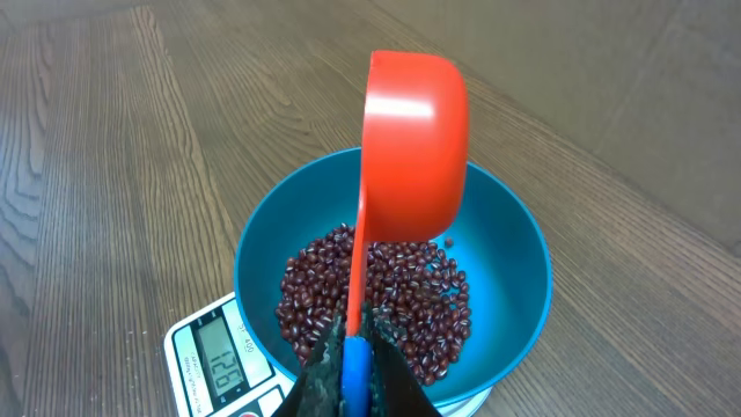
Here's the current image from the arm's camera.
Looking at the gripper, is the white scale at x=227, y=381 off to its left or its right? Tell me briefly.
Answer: Left.
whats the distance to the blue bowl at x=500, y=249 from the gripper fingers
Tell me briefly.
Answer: My estimate: 6.5 inches.
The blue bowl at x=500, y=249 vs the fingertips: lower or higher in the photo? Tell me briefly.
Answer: In the photo, the blue bowl at x=500, y=249 appears higher than the fingertips.
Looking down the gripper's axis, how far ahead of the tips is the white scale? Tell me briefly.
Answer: 3.9 inches.
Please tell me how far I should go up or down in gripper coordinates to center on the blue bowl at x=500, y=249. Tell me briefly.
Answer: The gripper should go 2.0 inches down.
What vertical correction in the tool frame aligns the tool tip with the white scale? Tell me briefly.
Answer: Nudge it 5.2 inches down.
